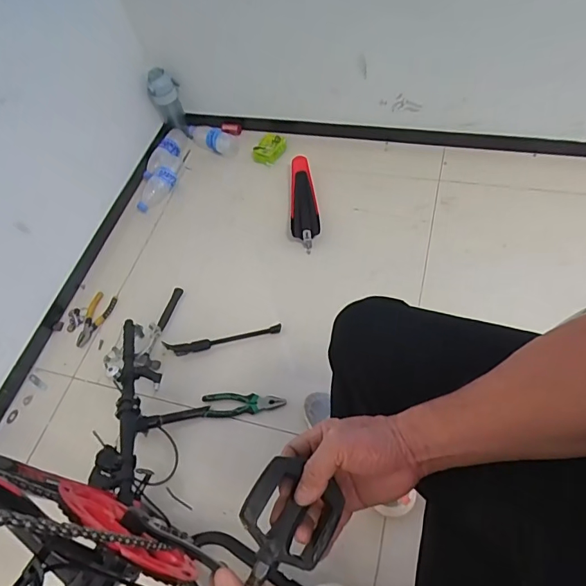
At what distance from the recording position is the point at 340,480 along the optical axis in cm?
44.6

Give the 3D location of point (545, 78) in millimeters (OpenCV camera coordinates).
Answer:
(498, -424, 893)

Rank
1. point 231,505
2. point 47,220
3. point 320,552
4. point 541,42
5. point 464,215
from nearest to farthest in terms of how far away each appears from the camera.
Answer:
1. point 320,552
2. point 541,42
3. point 231,505
4. point 47,220
5. point 464,215

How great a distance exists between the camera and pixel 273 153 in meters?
1.360

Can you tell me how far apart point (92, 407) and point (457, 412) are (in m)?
0.918

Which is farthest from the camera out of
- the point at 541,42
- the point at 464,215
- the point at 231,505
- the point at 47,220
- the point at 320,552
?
the point at 464,215

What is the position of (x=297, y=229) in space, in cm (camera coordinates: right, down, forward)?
(1.1, -17.3, 122.5)

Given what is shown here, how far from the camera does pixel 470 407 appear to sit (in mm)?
384

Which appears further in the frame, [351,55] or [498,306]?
[498,306]

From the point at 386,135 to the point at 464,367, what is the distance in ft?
3.354

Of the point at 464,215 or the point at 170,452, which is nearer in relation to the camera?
the point at 170,452

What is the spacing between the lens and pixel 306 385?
0.997 meters

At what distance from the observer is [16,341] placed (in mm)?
1083

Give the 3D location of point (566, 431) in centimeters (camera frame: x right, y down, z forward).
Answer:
(21.2, 10.7, 35.0)

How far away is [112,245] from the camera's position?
1.319m

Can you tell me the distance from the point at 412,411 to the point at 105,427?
821mm

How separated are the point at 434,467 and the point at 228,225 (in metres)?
0.967

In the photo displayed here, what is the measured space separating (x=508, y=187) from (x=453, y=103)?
27.1 cm

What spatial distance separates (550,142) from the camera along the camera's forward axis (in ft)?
3.883

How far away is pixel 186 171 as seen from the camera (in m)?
1.387

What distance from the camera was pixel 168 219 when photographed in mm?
1318

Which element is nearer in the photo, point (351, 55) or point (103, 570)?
point (103, 570)

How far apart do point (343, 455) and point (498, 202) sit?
1.046 m
